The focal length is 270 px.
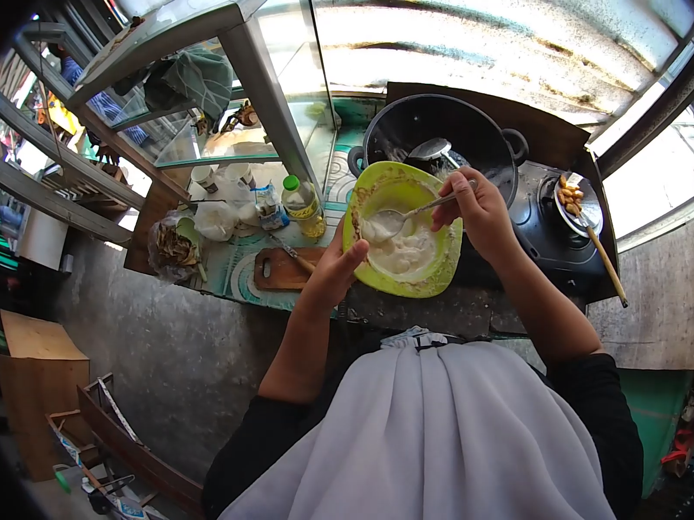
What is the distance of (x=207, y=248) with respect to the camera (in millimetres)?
776

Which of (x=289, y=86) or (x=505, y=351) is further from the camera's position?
(x=289, y=86)

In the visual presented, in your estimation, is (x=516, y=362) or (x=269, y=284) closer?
(x=516, y=362)

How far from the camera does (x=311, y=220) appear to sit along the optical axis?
2.356ft

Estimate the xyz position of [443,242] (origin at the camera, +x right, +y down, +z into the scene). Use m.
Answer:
(0.138, -0.025, 0.368)

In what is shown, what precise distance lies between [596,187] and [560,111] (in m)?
0.31

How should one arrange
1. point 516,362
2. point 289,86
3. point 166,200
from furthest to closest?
1. point 166,200
2. point 289,86
3. point 516,362

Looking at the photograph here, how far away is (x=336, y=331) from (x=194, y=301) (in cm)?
145.2

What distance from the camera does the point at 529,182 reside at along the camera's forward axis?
24.78 inches

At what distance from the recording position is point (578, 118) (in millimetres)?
518

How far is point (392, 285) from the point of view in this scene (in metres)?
0.33

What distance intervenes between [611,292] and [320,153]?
1.13m

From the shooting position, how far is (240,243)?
76.1cm

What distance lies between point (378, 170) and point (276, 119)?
7.73 inches

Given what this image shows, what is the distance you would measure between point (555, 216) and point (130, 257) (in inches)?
52.49

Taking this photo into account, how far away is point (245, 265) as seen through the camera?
736 millimetres

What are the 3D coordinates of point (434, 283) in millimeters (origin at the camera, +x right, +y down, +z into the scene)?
(117, 32, 345)

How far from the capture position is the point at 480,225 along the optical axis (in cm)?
25.7

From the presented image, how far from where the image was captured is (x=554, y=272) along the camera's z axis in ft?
1.97

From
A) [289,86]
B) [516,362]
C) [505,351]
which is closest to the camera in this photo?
[516,362]

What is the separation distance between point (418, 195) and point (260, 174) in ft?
1.92

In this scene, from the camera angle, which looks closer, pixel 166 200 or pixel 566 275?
pixel 566 275

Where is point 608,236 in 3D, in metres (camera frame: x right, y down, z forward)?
(0.864, -0.074, 0.557)
